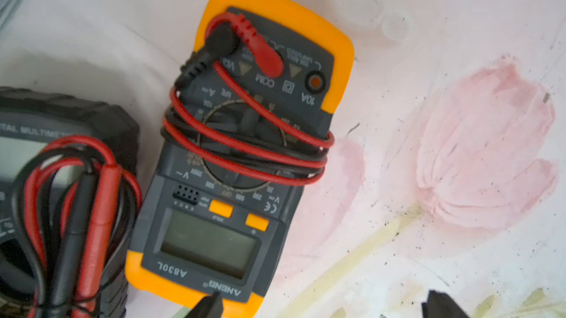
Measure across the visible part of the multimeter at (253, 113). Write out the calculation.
Physical size ≈ 14.1 cm
Edge pixels: (188, 306), (291, 1)
Size in the image = √((291 − 188)² + (306 − 1)²) = 322 px
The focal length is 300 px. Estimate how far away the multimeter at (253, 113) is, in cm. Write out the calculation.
Distance from the camera = focal length × physical size / size in the image = 300 × 14.1 / 322 = 13.1 cm
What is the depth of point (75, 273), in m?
0.12
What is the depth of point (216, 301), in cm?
9.1
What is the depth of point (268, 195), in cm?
13.1
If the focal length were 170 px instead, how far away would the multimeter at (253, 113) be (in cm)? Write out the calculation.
Distance from the camera = focal length × physical size / size in the image = 170 × 14.1 / 322 = 7.4 cm
